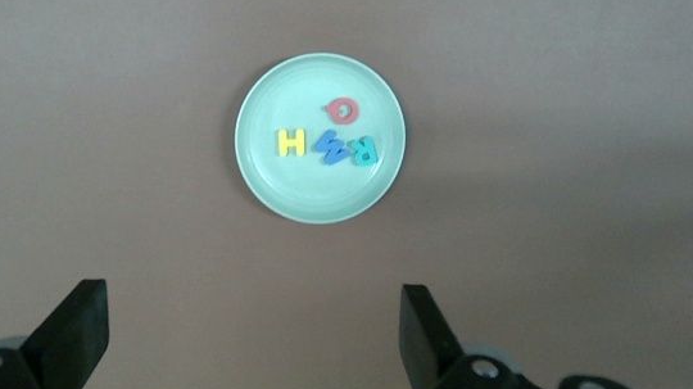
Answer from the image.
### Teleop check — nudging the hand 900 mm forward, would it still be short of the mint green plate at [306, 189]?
no

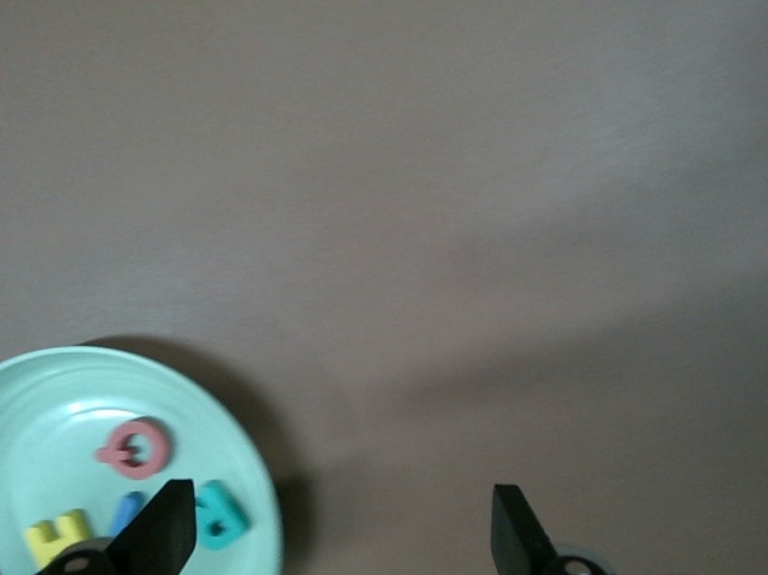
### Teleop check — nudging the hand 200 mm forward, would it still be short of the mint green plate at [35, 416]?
no

